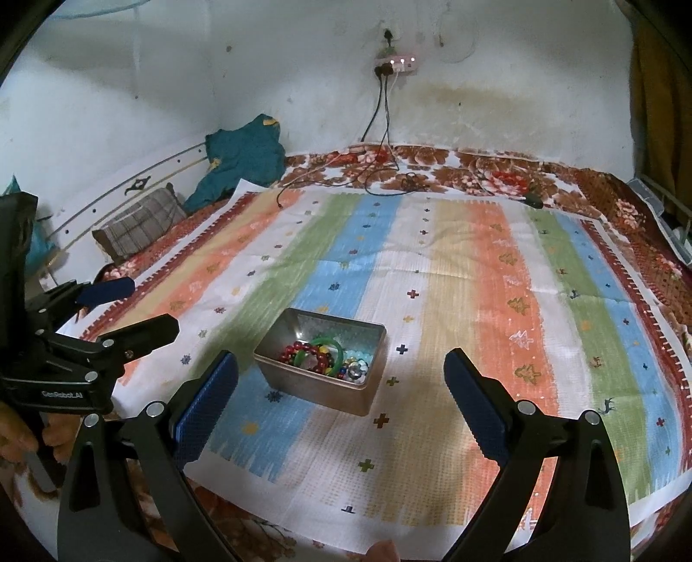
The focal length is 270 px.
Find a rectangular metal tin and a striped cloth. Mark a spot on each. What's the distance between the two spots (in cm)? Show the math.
Rectangular metal tin: at (318, 391), depth ≈ 28.7 cm
Striped cloth: at (498, 281), depth ≈ 43.7 cm
Gap in the image plane ≈ 33.9 cm
Depth gap = 43.7 - 28.7 = 15.0 cm
Total distance = √(gap in the image plane² + depth gap²) = √(33.9² + 15.0²) = 37.1 cm
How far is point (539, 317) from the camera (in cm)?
35.9
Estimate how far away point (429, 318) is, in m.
0.399
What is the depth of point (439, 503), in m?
0.184
